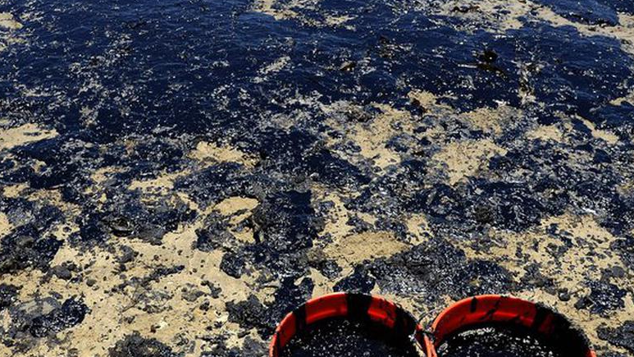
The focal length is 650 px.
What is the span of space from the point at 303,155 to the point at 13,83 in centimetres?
363

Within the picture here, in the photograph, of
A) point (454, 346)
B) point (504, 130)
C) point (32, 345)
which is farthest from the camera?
point (504, 130)

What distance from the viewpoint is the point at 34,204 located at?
5645mm

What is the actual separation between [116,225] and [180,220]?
540 millimetres

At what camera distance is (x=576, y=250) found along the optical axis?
5.38 metres

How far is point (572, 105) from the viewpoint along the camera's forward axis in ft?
24.0

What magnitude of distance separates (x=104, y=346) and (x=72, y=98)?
3.65 m

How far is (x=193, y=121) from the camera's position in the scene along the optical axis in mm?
6845

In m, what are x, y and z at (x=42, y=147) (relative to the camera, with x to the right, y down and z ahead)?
(-2.75, -0.31, 6.36)

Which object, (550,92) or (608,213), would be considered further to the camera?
(550,92)

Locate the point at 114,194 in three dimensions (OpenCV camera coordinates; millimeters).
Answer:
(-1838, 141, 5796)

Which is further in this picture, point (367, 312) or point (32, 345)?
point (32, 345)

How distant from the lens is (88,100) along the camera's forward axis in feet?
23.4

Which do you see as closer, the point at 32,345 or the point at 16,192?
the point at 32,345

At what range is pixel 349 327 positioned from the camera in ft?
11.3

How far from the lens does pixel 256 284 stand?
4.96 metres

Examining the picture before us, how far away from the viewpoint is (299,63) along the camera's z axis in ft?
26.0

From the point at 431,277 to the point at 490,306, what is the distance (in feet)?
5.54

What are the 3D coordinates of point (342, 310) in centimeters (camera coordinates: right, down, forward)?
(13, 69, 344)

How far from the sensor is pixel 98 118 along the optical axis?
22.4ft

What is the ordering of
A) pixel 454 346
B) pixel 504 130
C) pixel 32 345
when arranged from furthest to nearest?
pixel 504 130 → pixel 32 345 → pixel 454 346

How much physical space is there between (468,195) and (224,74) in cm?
330

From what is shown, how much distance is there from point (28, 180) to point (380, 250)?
331cm
